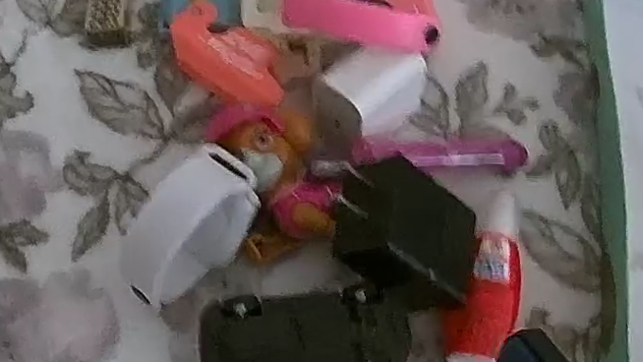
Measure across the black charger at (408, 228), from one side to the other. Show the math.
True span ≈ 4.4 cm
Edges: (371, 283), (440, 183)
Apparent span = √((440 − 371)² + (283 − 183)²) = 121 px
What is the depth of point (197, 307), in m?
0.232
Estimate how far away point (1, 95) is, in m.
0.288
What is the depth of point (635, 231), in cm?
23.1
